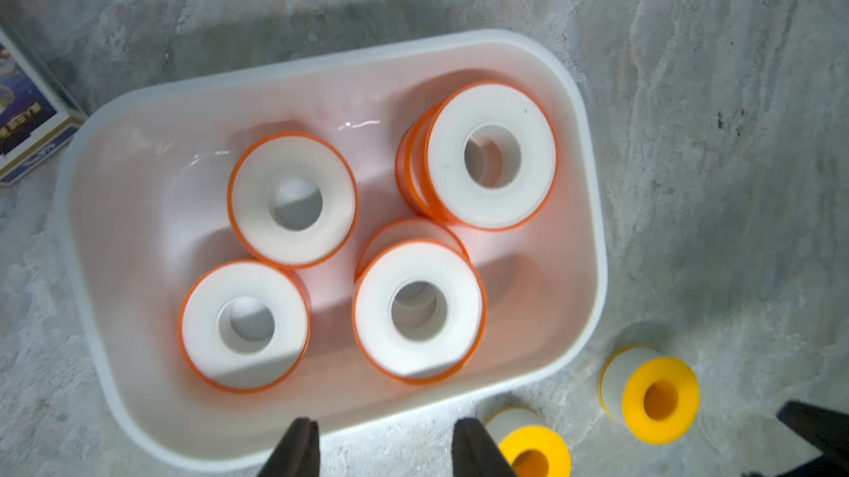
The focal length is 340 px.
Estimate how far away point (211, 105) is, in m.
0.164
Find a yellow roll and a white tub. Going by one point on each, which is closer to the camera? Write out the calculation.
Yellow roll: at (648, 386), depth ≈ 23.3 cm
White tub: at (142, 220), depth ≈ 19.5 cm
Depths: 19.5 < 23.3
Answer: white tub
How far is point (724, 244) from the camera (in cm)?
25.3
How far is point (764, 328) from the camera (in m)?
0.261
